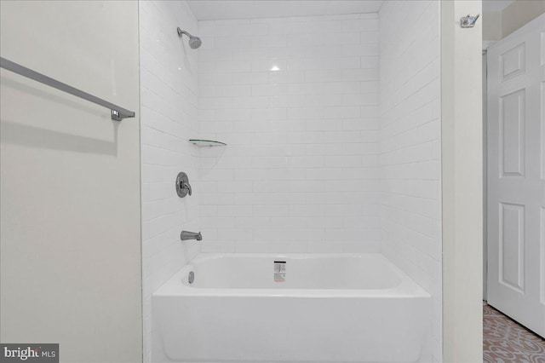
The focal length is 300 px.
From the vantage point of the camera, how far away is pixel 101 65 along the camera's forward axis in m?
1.13

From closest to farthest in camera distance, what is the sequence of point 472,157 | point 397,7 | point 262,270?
1. point 472,157
2. point 397,7
3. point 262,270

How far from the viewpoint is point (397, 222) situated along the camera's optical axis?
1.92m

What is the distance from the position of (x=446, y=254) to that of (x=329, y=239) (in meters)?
1.01

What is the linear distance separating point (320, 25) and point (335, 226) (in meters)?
1.55

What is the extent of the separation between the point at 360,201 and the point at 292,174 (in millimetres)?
566

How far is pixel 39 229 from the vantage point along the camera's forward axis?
85 centimetres

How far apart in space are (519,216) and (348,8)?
6.79 ft

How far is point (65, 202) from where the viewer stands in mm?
947

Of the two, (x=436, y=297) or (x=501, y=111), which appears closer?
(x=436, y=297)

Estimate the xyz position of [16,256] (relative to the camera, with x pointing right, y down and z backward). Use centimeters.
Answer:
(-68, 20, -79)

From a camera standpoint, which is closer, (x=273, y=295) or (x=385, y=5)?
(x=273, y=295)

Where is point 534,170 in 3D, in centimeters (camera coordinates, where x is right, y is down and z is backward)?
(193, -8, -219)

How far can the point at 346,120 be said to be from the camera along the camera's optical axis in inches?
90.0

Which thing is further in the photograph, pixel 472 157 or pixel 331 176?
pixel 331 176

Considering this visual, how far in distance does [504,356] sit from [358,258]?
42.3 inches

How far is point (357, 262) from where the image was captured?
221 cm

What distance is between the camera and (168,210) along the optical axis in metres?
1.74

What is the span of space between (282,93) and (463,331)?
185cm

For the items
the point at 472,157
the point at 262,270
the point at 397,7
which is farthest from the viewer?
the point at 262,270

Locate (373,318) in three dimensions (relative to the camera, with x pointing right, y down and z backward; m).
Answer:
(0.49, 0.66, -1.44)

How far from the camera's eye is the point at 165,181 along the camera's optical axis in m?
1.70

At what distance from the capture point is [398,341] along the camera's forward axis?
1433 millimetres
